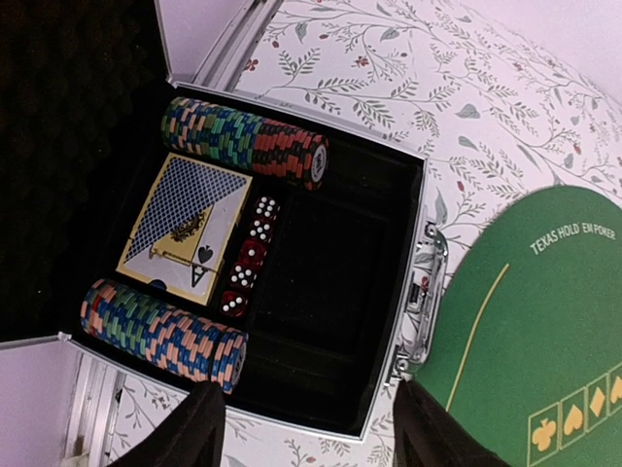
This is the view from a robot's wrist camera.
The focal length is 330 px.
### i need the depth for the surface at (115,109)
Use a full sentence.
The distance between the lens and the surface at (115,109) is 0.182 meters.

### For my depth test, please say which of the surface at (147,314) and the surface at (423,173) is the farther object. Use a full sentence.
Depth comparison of the surface at (147,314) and the surface at (423,173): the farther is the surface at (423,173).

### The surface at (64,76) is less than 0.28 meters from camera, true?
Yes

